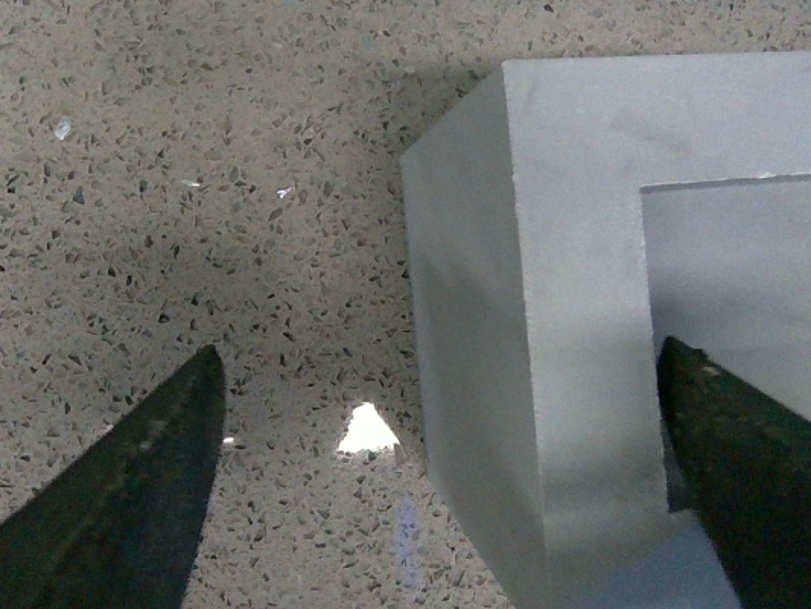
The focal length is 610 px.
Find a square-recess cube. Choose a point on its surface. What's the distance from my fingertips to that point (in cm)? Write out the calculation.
Where the fingertips would meet: pixel (434, 363), depth ~ 10.2 cm
Square-recess cube: pixel (603, 206), depth ~ 8.9 cm
Forward = object depth - fingertip depth = 8.9 - 10.2 = -1.3 cm
Right of the fingertips ~ 2.4 cm
Down from the fingertips ~ -2.5 cm
Distance = sqrt(forward**2 + right**2 + down**2) = sqrt((-1.3)**2 + 2.4**2 + (-2.5)**2) = 3.7 cm
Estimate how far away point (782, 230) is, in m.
0.113
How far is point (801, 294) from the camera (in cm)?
11.4
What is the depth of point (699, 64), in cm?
9.3
